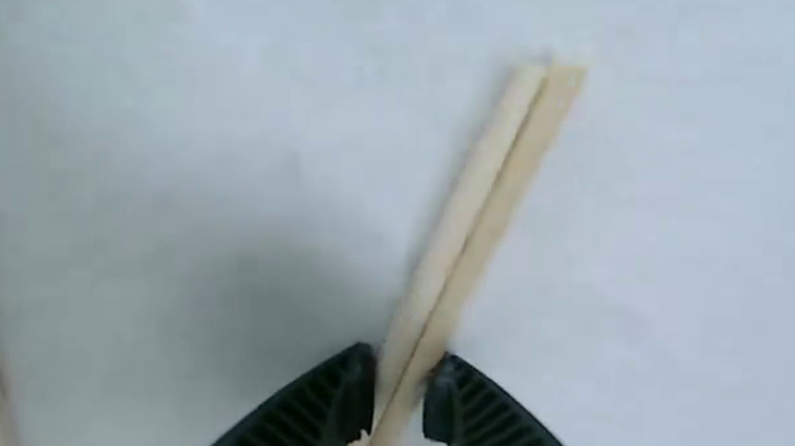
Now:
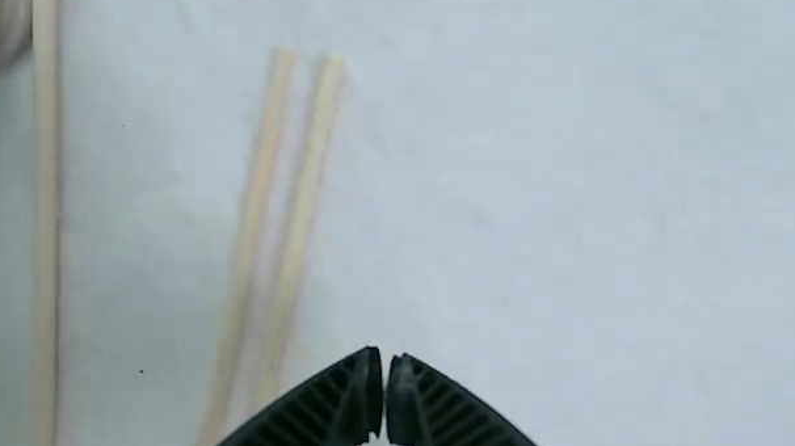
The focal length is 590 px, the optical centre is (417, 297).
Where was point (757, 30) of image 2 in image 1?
out of view
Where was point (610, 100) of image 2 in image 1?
out of view
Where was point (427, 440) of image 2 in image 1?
on the gripper
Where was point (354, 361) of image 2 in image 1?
on the gripper
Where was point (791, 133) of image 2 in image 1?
out of view
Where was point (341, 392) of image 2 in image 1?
on the gripper
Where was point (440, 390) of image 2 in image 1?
on the gripper
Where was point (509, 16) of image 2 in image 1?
out of view
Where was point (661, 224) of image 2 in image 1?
out of view
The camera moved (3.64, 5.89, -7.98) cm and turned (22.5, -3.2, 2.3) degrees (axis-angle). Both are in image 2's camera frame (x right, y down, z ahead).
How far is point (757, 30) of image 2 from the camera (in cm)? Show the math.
Same point in image 1: out of view, so can't triangulate
Depth ≈ 15.5 cm
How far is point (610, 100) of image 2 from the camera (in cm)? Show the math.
Same point in image 1: out of view, so can't triangulate
Depth ≈ 16.1 cm
